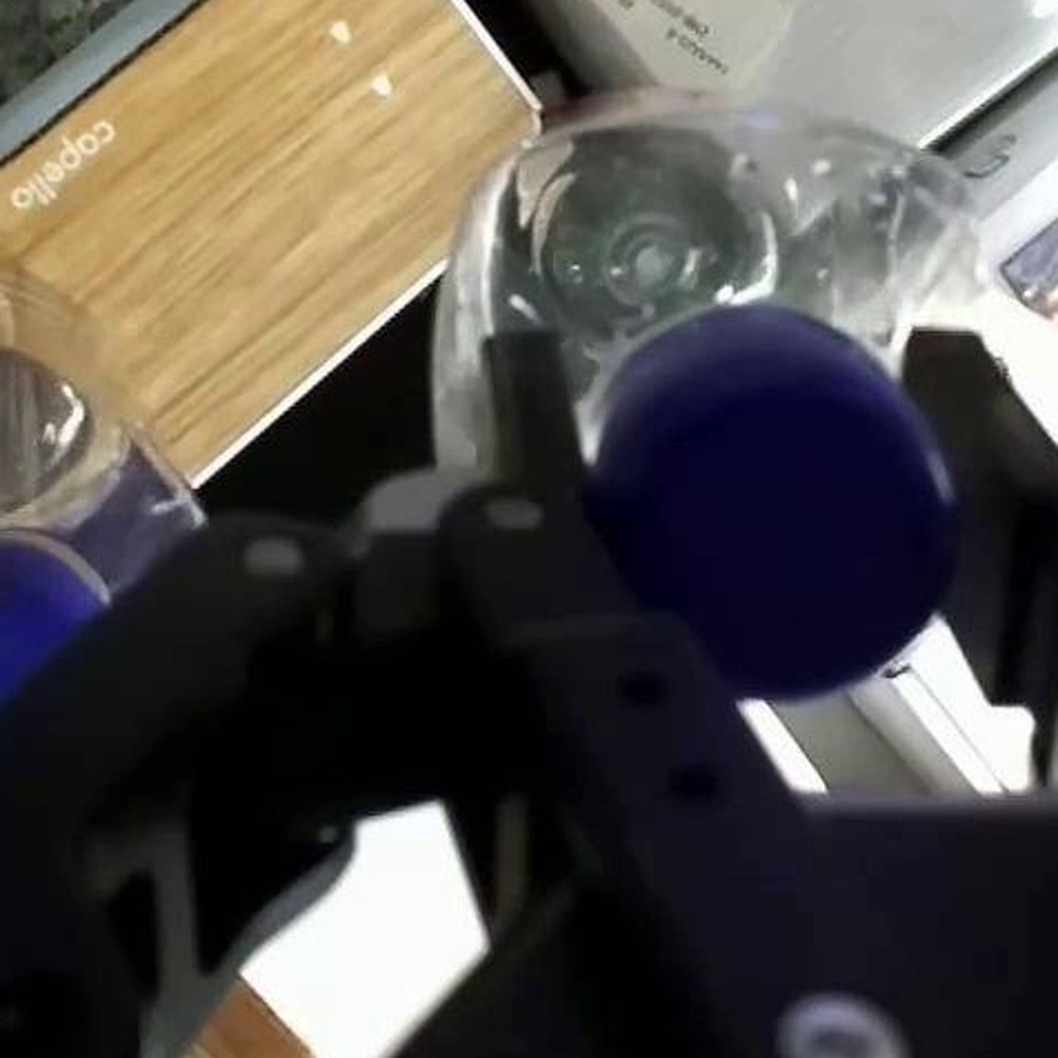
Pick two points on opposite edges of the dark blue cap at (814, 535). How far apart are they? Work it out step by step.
Real size ≈ 3.5 cm
Edges: (633, 354), (916, 637)
Apparent size = √((916 - 633)² + (637 - 354)²) = 400 px
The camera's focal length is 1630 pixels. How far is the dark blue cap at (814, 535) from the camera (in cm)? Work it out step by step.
Distance = focal length · real size / apparent size = 1630 · 3.5 / 400 = 14.3 cm
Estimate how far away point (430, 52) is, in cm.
40.7
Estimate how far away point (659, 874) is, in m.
0.08
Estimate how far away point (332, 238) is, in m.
0.41
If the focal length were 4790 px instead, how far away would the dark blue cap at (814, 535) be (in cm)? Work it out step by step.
Distance = focal length · real size / apparent size = 4790 · 3.5 / 400 = 41.9 cm
